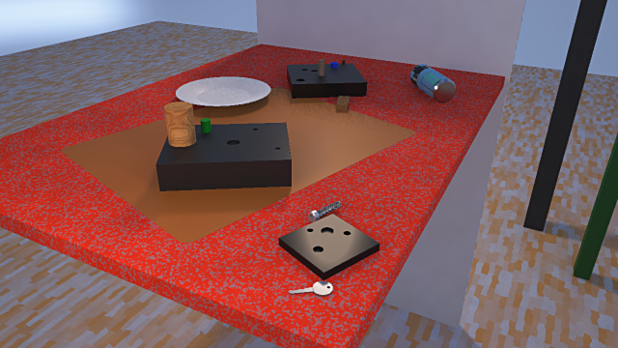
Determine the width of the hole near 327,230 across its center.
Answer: approximately 1.6cm
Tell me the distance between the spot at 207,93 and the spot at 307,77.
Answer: approximately 22.9cm
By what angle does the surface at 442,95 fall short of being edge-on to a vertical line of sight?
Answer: approximately 1°
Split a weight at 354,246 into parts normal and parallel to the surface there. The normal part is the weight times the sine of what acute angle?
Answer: approximately 90°
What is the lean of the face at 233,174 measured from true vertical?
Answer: approximately 0°
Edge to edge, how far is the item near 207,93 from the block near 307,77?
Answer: approximately 4.6cm
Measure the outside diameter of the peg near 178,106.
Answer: approximately 4.2cm
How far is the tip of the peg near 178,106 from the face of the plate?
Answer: approximately 5.8cm
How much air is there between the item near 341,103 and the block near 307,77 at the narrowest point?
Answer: approximately 3.1cm
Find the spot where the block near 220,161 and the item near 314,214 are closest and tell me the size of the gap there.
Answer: approximately 8.5cm
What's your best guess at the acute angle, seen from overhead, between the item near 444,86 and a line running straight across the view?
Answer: approximately 78°
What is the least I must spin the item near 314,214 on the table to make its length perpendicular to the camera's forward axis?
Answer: approximately 43°
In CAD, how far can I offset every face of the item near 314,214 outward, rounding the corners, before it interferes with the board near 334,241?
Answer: approximately 0.6cm
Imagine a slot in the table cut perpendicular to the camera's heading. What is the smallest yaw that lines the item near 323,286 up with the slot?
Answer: approximately 18°
